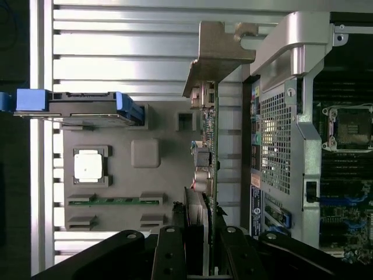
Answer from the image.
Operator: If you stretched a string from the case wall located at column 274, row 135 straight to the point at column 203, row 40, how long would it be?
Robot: 211 millimetres
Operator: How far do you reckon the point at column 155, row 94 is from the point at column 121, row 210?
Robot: 196 millimetres
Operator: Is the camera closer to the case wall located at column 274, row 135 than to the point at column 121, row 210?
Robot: yes
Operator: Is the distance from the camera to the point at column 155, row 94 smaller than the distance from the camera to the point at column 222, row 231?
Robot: no
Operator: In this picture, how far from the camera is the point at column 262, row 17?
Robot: 377 millimetres
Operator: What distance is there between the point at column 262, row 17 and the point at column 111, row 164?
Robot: 344 millimetres
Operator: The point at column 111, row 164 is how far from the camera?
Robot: 368 millimetres
